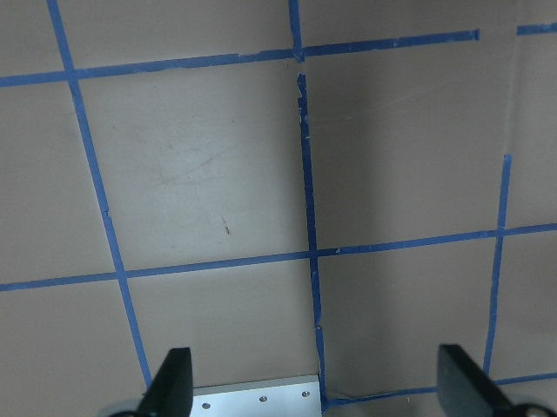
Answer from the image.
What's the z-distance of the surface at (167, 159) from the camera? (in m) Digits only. 0.455
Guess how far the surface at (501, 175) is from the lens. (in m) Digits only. 0.485
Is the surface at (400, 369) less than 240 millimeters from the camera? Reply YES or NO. NO
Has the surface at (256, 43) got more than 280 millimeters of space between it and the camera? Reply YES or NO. YES
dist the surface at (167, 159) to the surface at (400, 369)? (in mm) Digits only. 433
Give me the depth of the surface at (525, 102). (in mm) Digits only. 456
